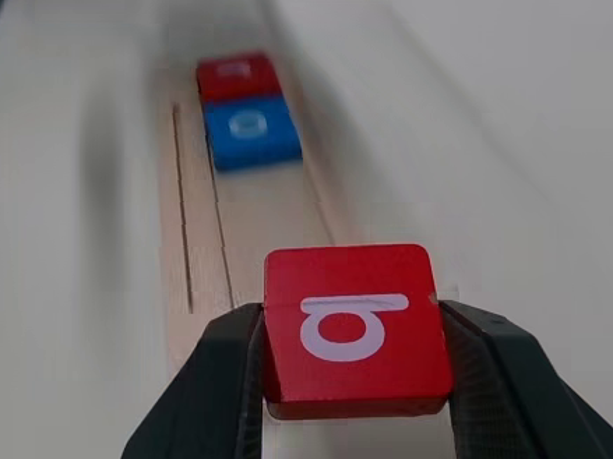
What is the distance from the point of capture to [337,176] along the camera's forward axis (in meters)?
0.209

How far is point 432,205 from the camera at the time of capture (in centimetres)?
20.2

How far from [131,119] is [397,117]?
0.112m

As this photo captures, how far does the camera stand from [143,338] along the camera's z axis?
0.162 m

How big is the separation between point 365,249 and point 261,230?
84mm

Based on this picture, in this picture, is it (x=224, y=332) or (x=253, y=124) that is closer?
(x=224, y=332)

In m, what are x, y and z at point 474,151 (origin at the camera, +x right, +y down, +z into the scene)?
(0.067, -0.031, 0.222)

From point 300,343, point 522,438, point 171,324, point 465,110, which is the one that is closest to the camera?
point 522,438

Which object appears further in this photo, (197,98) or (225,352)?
(197,98)

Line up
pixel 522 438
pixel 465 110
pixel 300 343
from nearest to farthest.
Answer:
pixel 522 438 → pixel 300 343 → pixel 465 110

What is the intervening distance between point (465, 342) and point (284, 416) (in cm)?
3.2

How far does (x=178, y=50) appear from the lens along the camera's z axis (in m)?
0.271

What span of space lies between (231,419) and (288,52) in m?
0.231

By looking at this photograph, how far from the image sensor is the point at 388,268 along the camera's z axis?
0.104 m

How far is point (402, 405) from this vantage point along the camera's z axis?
8.8 cm

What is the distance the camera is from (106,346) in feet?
0.524

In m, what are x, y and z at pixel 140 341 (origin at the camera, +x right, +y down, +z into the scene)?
(-0.049, 0.033, 0.161)

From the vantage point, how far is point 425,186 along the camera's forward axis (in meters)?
0.209

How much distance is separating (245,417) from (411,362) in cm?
3.5

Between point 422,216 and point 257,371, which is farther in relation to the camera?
point 422,216

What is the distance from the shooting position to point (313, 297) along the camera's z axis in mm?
99

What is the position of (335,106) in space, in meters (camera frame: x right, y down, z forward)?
(0.012, -0.052, 0.240)
